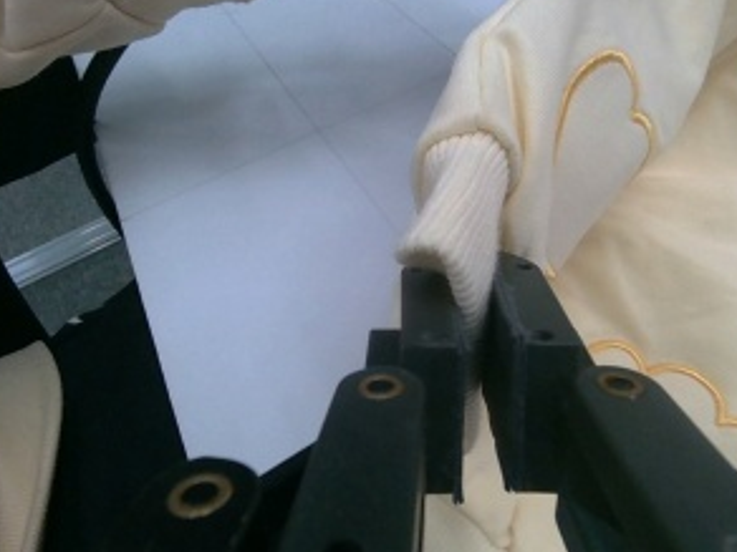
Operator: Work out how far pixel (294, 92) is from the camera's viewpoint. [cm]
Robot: 32.1
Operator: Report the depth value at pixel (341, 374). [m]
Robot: 0.206
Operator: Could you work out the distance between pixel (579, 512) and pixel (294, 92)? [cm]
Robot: 29.5
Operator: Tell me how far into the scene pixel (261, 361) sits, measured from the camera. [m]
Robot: 0.217
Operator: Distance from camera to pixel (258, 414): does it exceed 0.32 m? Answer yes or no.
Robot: no
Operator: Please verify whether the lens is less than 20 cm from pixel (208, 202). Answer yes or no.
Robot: no
